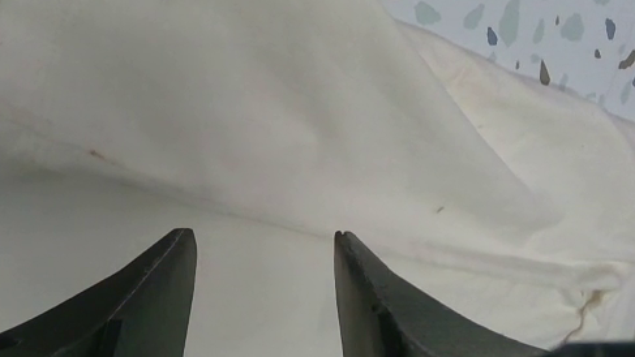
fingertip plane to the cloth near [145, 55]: 6.7 cm.
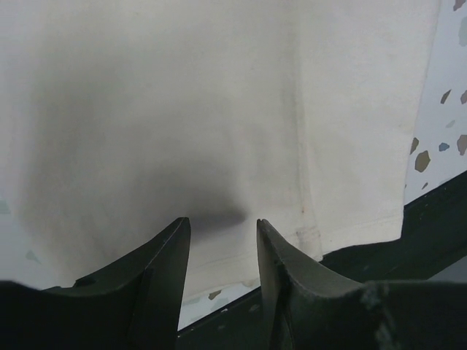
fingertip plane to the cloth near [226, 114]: 3.7 cm.
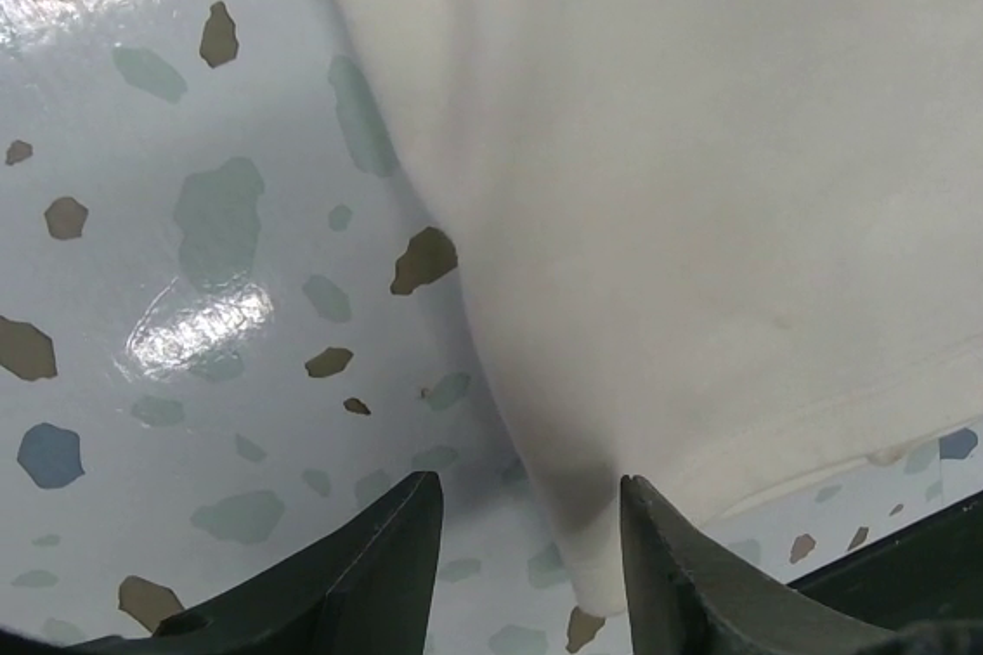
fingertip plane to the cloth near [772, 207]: 5.4 cm.
